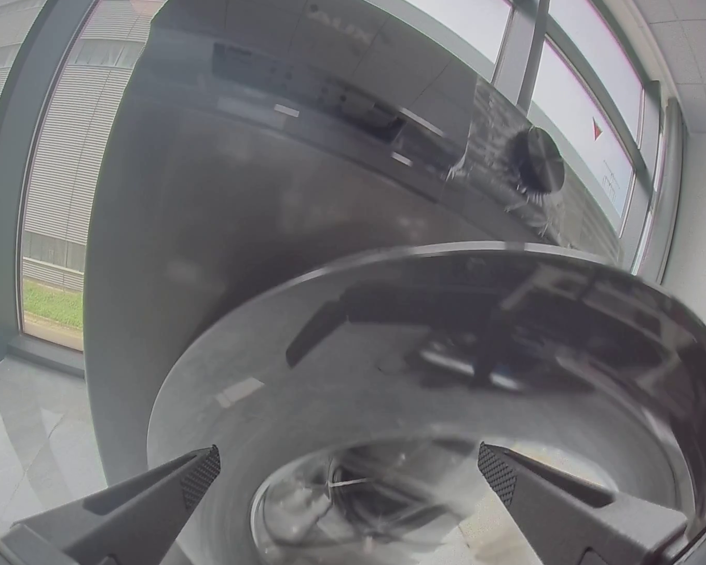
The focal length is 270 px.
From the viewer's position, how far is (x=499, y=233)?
20.6 centimetres

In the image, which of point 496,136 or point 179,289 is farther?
point 496,136

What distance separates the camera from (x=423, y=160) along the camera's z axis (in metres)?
0.170

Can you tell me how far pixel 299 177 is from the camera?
5.99 inches

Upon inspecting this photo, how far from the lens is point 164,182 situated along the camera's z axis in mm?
129

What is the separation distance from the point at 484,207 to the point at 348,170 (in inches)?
4.27

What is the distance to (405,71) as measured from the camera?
150 mm

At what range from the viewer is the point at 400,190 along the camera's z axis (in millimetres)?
172

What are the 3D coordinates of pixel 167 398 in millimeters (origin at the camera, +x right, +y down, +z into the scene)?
(-113, 68, 134)

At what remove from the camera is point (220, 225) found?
146 mm

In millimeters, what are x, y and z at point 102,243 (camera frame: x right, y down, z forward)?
(-149, -28, 124)

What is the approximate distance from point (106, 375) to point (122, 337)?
38mm

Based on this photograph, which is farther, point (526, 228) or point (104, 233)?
point (526, 228)

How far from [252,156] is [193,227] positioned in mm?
53

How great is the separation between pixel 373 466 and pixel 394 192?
0.405 m

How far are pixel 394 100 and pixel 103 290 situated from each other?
21.3 centimetres

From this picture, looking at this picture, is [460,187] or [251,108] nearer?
[251,108]

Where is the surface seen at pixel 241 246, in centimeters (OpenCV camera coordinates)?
(-6.5, -2.2, 15.3)

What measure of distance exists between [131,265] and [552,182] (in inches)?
12.81

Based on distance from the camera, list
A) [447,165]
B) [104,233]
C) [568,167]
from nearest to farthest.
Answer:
[104,233], [447,165], [568,167]

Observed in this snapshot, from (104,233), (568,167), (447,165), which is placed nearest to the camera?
(104,233)

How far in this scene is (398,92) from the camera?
0.488ft

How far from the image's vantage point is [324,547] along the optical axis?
0.280 metres
